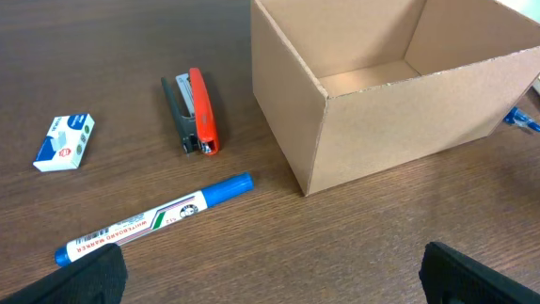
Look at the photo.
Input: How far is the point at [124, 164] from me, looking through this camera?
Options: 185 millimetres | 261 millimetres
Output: 261 millimetres
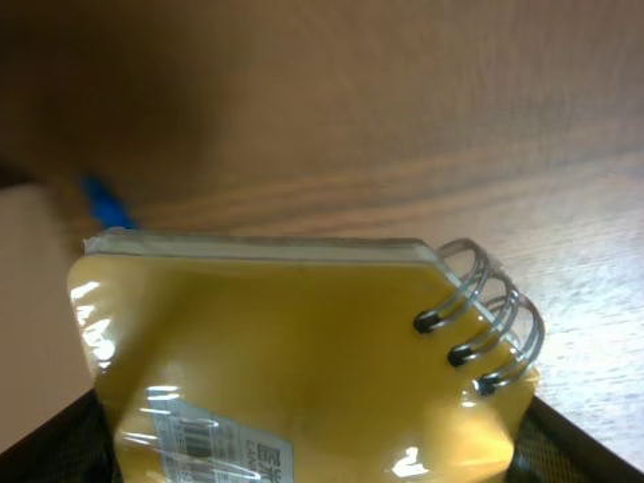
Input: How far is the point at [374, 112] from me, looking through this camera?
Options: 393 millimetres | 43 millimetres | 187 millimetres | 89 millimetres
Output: 187 millimetres
